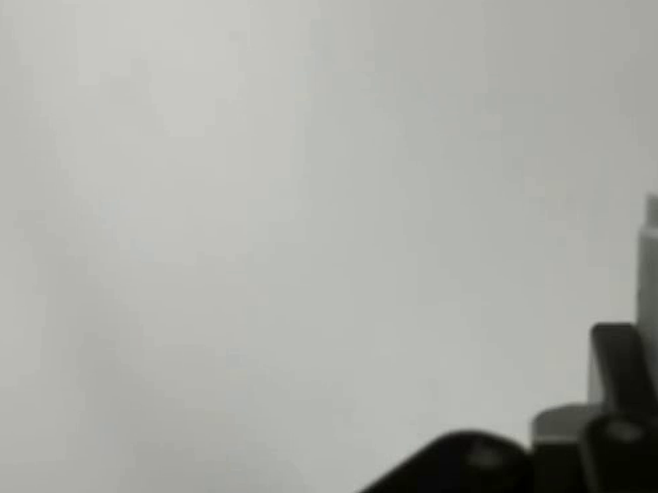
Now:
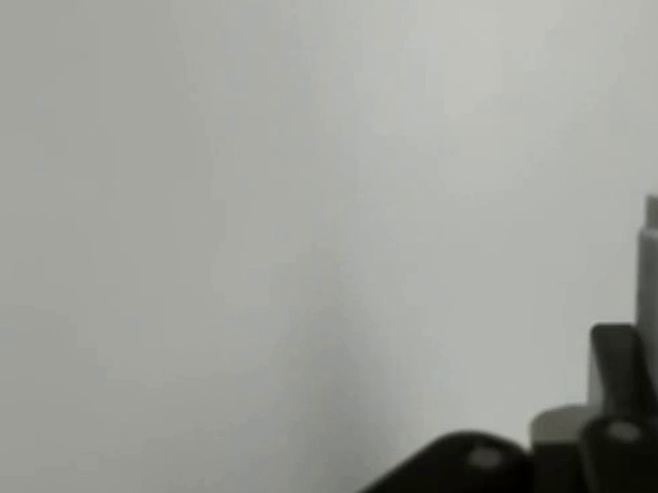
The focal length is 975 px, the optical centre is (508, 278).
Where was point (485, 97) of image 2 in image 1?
[229, 399]
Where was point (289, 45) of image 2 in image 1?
out of view
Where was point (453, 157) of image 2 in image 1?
[215, 482]
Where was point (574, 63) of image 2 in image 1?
[310, 324]
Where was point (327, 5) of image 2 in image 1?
[20, 356]
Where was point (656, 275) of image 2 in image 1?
moved
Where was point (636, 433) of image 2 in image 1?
on the gripper
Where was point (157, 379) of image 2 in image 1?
out of view
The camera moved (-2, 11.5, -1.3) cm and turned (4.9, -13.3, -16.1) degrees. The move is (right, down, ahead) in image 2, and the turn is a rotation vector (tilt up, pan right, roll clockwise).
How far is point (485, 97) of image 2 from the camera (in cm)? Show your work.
Match in image 1: (229, 399)
Lens distortion: small
Without the rotation = (229, 399) rotated by (-4.9, 13.3, 16.1) degrees = (425, 428)
Parallax in y = 428 - 97 = 331 px
Pixels from centre = 428 - 278 = 150 px
Depth = (focal length · move down - pixels from centre · move ahead) / parallax = (975 · 11.5 - 150 · (-1.3)) / 331 = (11212.5 - (-195)) / 331 = 11407.5 / 331 = 34.5 cm
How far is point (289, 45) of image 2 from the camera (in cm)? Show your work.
Match in image 1: out of view, so can't triangulate
Estimated depth ≈ 33.6 cm
